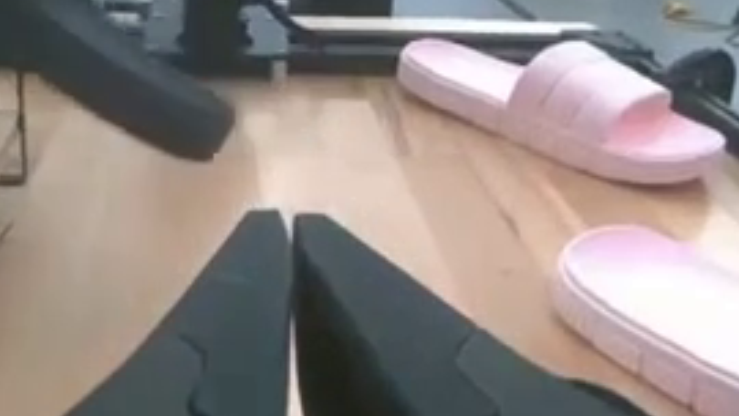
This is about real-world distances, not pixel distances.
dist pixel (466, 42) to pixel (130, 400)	0.806 m
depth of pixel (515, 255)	0.511 m
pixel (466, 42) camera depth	0.842 m
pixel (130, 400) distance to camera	0.061 m
